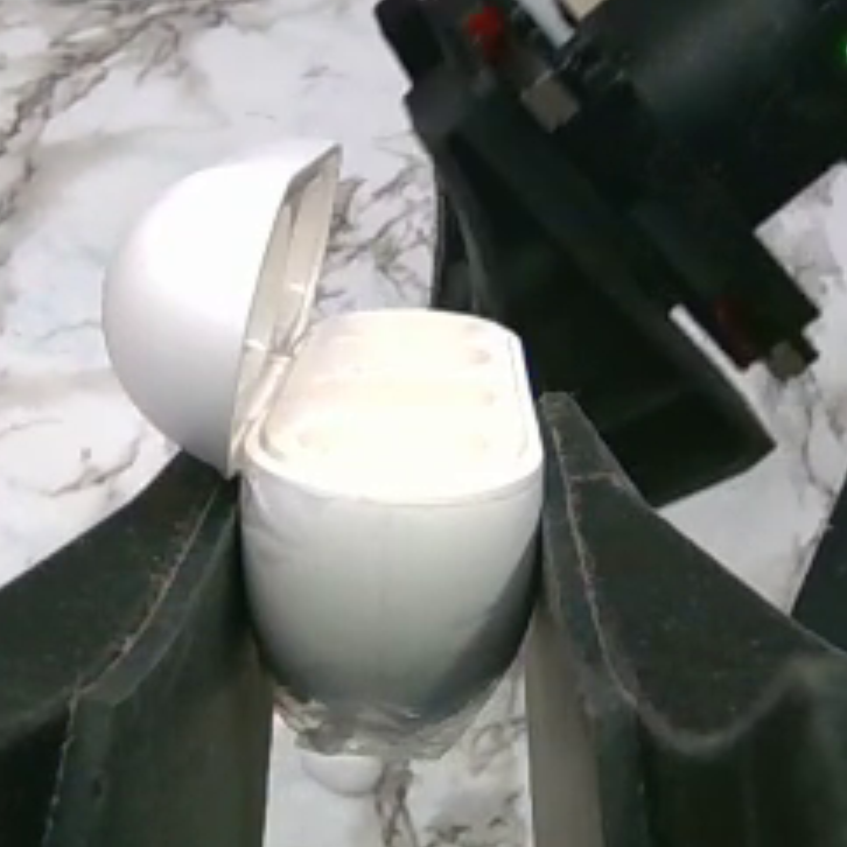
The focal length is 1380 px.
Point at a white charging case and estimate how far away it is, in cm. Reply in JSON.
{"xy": [379, 432], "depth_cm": 10.8}
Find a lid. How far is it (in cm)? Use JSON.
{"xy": [211, 281], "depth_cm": 10.3}
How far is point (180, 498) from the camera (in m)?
0.106
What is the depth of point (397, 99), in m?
0.565
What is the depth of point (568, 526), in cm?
10.3
